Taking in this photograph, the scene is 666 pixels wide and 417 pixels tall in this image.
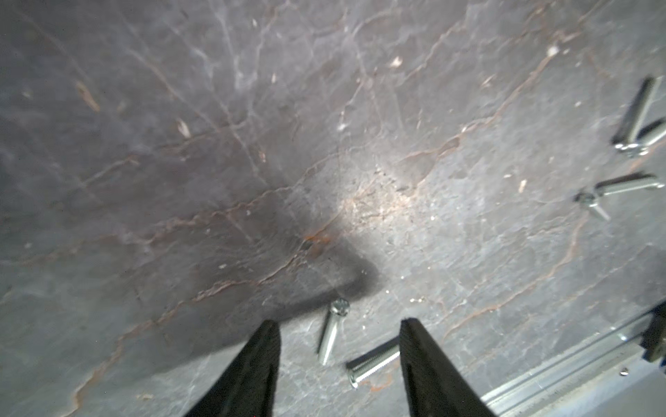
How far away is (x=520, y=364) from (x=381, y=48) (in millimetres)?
227

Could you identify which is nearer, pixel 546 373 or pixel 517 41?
pixel 517 41

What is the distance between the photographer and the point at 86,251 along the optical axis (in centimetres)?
7.0

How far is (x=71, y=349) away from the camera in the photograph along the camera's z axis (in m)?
0.08

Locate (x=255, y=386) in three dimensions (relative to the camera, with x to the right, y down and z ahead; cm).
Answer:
(-2.5, 5.4, 7.3)

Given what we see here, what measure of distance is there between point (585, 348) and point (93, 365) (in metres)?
0.33

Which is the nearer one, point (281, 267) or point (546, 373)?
point (281, 267)

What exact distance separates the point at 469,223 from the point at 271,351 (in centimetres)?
10.1

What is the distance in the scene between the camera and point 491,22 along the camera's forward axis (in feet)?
0.27

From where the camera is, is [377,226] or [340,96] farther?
[377,226]

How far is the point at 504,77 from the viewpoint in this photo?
0.301ft

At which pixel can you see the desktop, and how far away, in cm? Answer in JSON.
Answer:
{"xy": [324, 144], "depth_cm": 8.0}

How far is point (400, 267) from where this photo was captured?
10.8 centimetres

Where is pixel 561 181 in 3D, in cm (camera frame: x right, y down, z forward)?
(11.8, -1.0, 12.1)

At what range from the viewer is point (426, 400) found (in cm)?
7.4

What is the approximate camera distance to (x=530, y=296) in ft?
0.49

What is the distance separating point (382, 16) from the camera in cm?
7.2

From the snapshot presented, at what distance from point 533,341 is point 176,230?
0.768 ft
